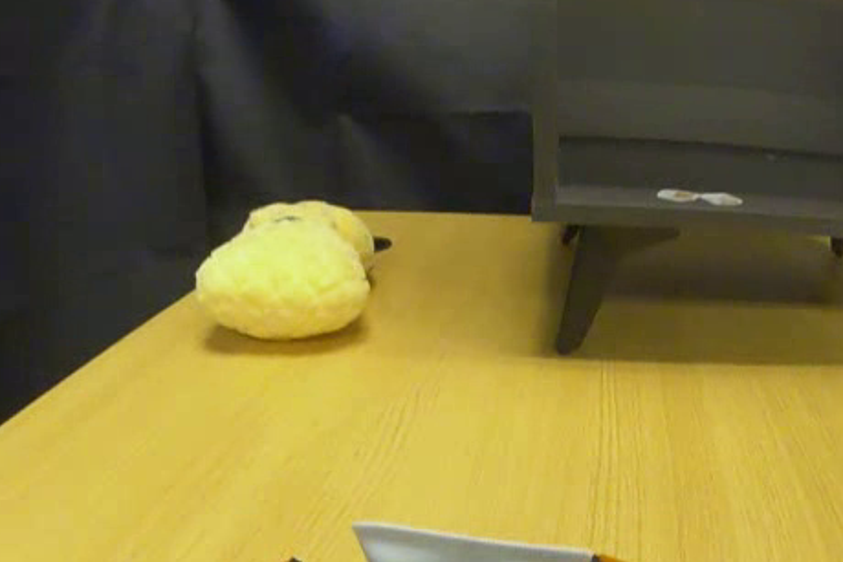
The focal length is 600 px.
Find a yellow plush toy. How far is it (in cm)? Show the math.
Pixel: (281, 279)
Edge pixels: (198, 270), (367, 270)
Apparent span = 367 - 198 = 169 px
Real span ≈ 12.7 cm
Depth = focal length × real span / apparent span = 600 × 12.7 / 169 = 45.1 cm
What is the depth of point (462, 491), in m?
0.292
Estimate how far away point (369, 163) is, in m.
0.869
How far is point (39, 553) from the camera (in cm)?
23.0
